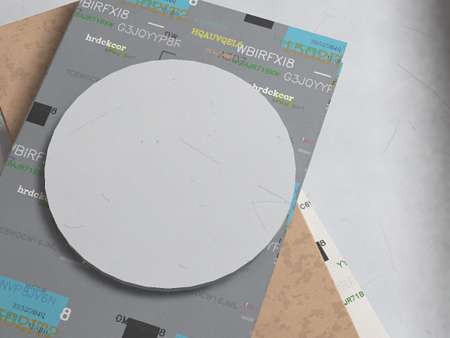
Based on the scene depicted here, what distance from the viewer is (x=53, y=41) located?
514 millimetres

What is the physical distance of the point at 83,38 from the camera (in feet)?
1.620

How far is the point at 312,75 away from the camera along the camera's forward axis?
0.487 metres

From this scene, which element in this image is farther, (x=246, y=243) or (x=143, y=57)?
(x=143, y=57)

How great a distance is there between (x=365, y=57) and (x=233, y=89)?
179 mm

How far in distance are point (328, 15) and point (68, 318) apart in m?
0.280

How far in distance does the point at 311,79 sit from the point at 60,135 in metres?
0.108

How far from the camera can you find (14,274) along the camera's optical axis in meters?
0.449

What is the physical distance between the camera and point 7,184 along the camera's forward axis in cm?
46.5

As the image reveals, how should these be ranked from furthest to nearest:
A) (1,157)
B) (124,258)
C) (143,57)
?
(1,157) → (143,57) → (124,258)

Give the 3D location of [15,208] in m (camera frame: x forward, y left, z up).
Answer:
(0.461, 0.084, -0.016)

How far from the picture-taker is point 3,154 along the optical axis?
0.585 m

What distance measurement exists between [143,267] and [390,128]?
0.724 feet

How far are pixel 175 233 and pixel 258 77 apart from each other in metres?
0.080

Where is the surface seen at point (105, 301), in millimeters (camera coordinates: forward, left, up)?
(445, 46, -51)

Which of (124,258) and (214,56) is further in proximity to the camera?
(214,56)

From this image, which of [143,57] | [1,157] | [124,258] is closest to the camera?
[124,258]

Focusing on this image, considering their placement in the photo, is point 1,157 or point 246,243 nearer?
point 246,243

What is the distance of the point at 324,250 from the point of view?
0.575 m

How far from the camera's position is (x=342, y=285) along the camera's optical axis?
1.863 feet

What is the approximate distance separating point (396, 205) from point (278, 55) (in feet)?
0.479

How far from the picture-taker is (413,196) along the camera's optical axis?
604 millimetres

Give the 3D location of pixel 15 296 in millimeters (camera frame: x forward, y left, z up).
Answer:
(445, 81, -49)
